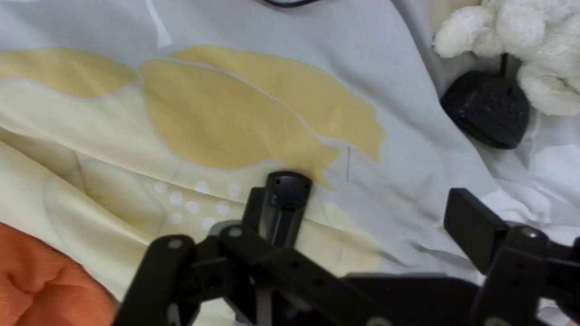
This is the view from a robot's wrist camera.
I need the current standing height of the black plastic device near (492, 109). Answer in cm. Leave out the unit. 2.5
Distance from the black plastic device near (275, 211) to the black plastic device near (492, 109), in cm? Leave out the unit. 25.0
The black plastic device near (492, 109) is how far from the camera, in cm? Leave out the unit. 34.7
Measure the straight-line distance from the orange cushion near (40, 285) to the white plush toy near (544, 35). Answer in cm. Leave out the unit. 54.2
